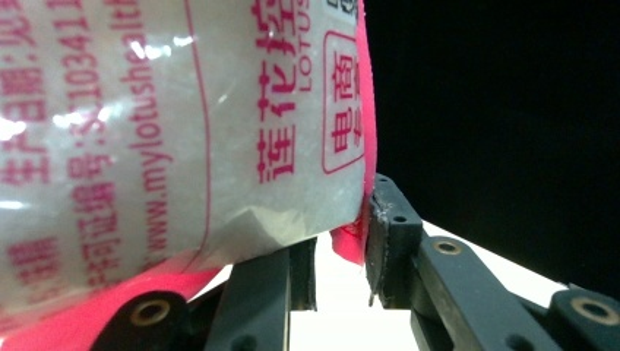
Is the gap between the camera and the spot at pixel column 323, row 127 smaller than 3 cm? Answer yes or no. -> No
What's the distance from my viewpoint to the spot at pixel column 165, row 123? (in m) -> 0.047 m
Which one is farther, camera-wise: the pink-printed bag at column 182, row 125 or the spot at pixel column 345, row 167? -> The spot at pixel column 345, row 167
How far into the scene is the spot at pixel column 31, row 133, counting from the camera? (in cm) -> 4.1 cm
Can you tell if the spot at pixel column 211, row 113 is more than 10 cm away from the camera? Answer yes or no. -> No
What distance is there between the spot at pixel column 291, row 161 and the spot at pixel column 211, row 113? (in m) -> 0.019 m
